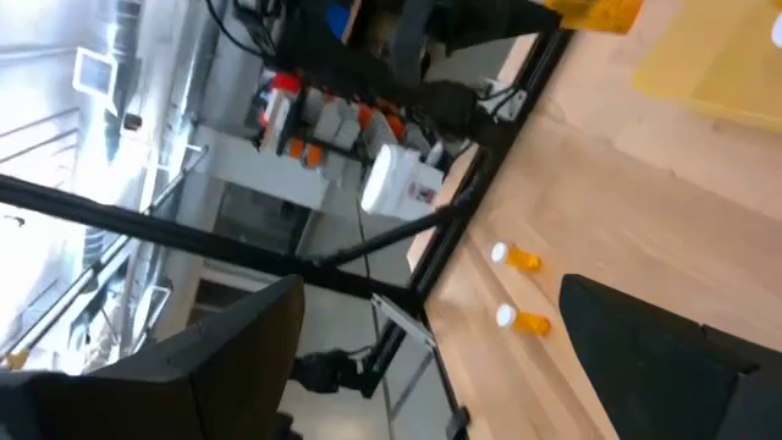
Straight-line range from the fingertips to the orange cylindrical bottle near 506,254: 41.7 centimetres.
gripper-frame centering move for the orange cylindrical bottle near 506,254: Right 13.4 centimetres, down 16.0 centimetres.
